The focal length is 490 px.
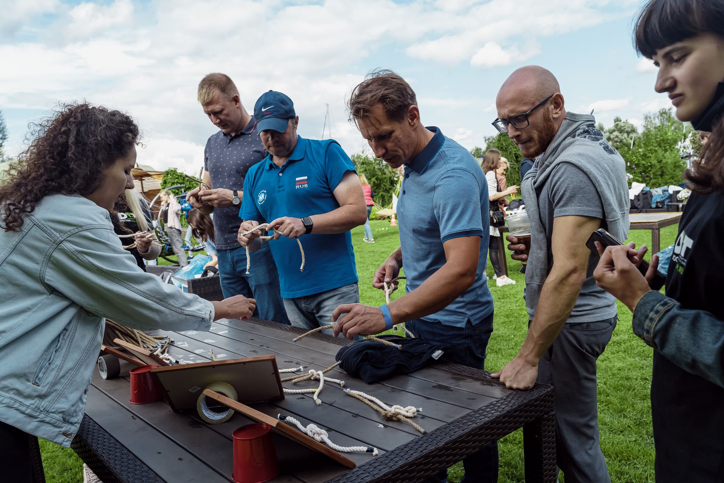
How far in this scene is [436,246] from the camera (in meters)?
2.06

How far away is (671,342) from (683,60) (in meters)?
0.60

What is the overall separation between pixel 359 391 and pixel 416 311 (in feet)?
1.22

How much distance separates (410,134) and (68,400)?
1.57 meters

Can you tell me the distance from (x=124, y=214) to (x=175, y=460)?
2.51 m

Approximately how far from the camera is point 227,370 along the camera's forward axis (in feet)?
5.12

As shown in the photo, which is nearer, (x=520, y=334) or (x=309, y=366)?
(x=309, y=366)

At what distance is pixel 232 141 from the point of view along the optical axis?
370 centimetres

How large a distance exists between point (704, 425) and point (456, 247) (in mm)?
961

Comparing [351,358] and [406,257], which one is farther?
[406,257]

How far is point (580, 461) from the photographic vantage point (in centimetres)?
186

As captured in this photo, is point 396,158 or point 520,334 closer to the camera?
point 396,158

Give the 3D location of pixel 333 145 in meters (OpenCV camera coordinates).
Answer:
(-0.17, -0.58, 2.94)

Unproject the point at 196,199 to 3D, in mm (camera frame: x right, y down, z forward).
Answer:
(-1174, -299, 3461)

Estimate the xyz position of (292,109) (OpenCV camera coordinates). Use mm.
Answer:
(-417, -790, 2922)

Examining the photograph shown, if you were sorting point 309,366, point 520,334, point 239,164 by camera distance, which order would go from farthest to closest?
point 520,334
point 239,164
point 309,366

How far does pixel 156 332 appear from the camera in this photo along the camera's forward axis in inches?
111

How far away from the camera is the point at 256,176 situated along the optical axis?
3.16 metres

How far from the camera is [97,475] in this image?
1.51 meters

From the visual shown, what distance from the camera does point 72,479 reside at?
3.20 metres

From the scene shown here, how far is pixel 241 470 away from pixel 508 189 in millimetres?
7003

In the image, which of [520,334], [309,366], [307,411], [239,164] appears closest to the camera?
[307,411]

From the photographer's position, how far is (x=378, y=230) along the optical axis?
55.4 feet
